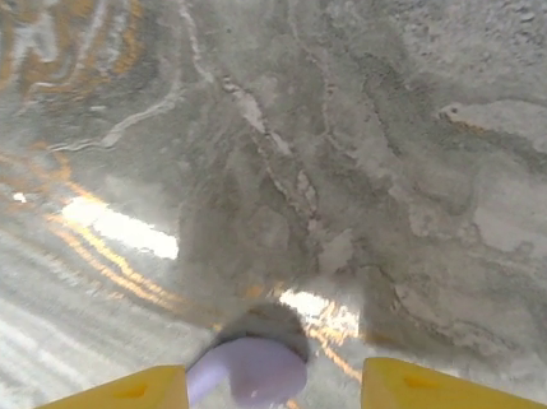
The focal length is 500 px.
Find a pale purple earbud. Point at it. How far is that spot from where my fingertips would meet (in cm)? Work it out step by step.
Where the fingertips would meet: pixel (273, 383), depth ≈ 9.3 cm
Pale purple earbud: pixel (264, 372), depth ≈ 10.2 cm
Ahead = object depth - fingertip depth = 10.2 - 9.3 = 0.9 cm
Right of the fingertips ≈ -0.2 cm
Down from the fingertips ≈ 0.1 cm
Straight-line distance = √(ahead² + right² + down²) = √(0.9² + (-0.2)² + 0.1²) = 0.9 cm
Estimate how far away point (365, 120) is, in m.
0.088
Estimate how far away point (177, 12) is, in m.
0.087
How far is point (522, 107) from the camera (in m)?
0.084
